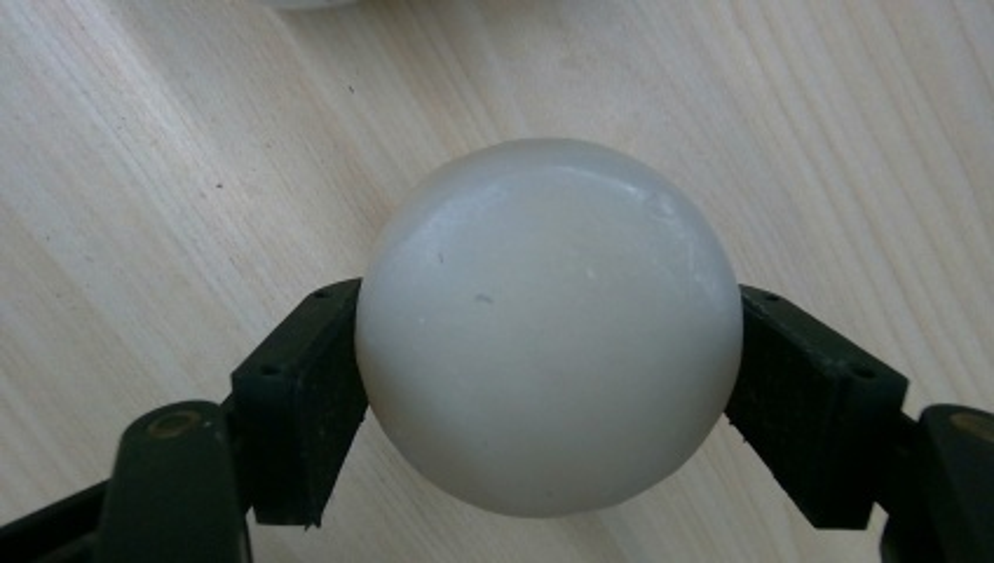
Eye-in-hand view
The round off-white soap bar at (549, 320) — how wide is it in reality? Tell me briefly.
6.1 centimeters, roughly.
